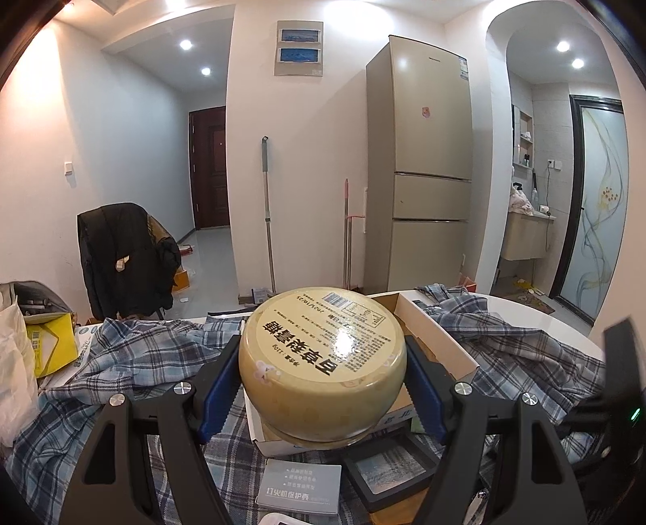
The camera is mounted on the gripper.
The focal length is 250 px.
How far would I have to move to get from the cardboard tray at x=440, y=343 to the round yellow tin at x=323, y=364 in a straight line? 0.26 m.
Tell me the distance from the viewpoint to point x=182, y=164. 3.29 m.
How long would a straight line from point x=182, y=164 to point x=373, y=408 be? 4.33 m.
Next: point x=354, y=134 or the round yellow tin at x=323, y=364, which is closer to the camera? The round yellow tin at x=323, y=364.
